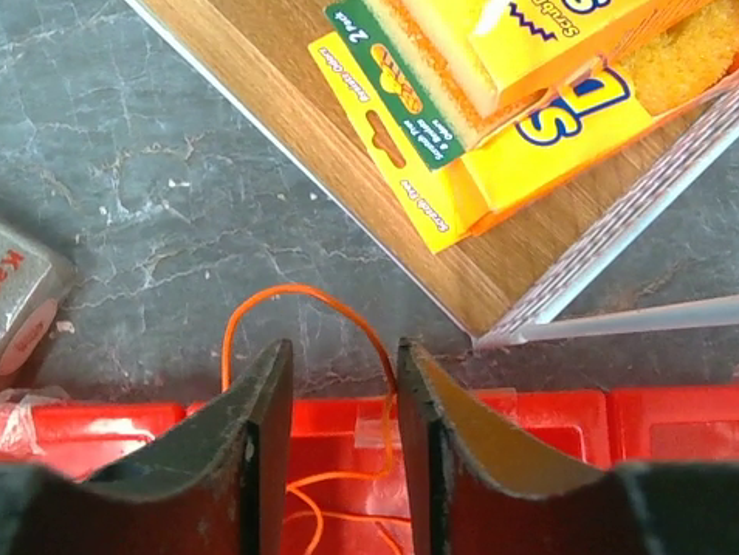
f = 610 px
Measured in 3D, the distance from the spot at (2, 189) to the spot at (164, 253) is 7.7 cm.
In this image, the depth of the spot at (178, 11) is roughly 25.5 cm.
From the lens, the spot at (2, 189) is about 25.3 cm away.
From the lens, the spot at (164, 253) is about 25.2 cm away.
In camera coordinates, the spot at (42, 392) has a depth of 23.9 cm.
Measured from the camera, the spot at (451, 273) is 24.2 cm away.
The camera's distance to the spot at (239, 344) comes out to 24.7 cm.
